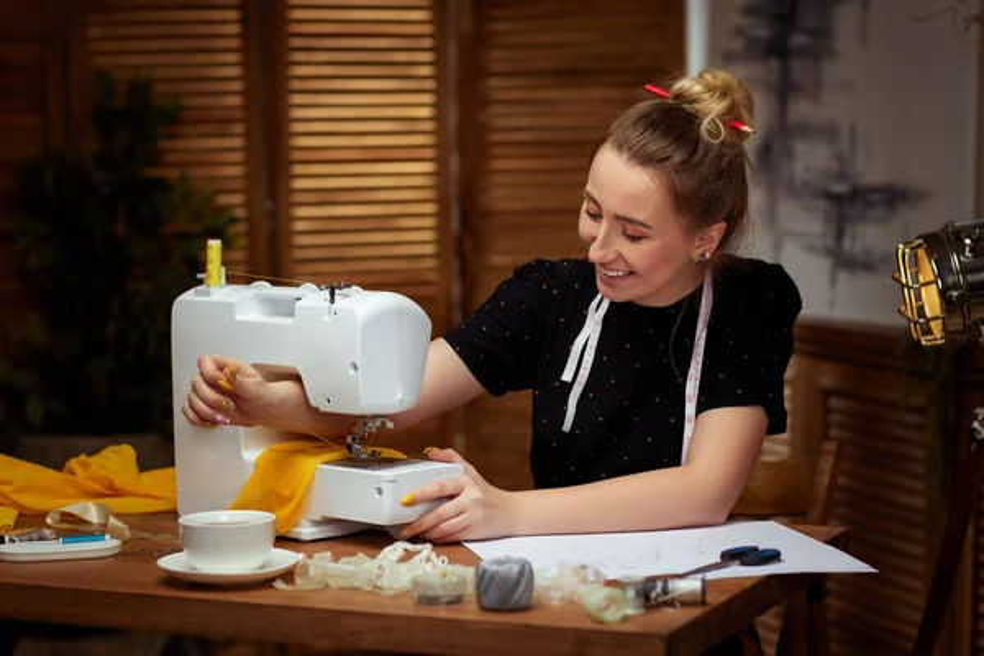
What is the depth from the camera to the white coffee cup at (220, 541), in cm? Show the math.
Edge pixels: (180, 534), (276, 534)
Physical size across the line of sight ≈ 10.5 cm
Size in the image = 276 - 180 = 96 px
Focal length ≈ 2290 px
Distance = focal length × physical size / size in the image = 2290 × 10.5 / 96 = 250.5 cm
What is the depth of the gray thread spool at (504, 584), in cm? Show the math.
Edge pixels: (474, 584), (534, 584)
Physical size across the line of sight ≈ 6.4 cm
Size in the image = 534 - 474 = 60 px
Distance = focal length × physical size / size in the image = 2290 × 6.4 / 60 = 244.3 cm
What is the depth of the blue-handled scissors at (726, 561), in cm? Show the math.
Edge pixels: (675, 574), (781, 558)
Physical size across the line of sight ≈ 12.2 cm
Size in the image = √((781 - 675)² + (574 - 558)²) = 107 px
Distance = focal length × physical size / size in the image = 2290 × 12.2 / 107 = 261.1 cm
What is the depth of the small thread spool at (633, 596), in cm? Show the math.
Edge pixels: (632, 579), (632, 614)
Physical size across the line of sight ≈ 3.6 cm
Size in the image = 614 - 579 = 35 px
Distance = focal length × physical size / size in the image = 2290 × 3.6 / 35 = 235.5 cm
